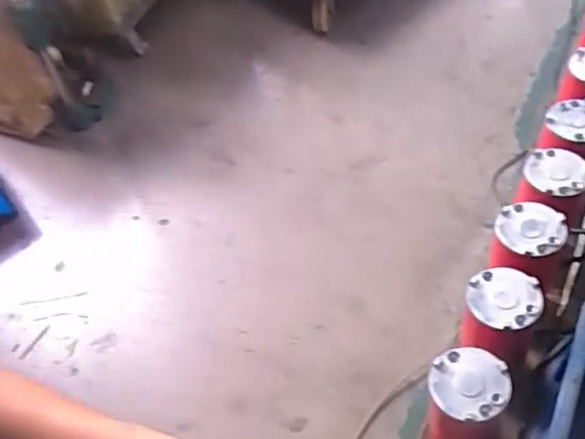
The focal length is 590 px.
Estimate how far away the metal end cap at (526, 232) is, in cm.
67.2
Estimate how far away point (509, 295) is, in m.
0.614
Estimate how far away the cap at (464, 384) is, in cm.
57.0
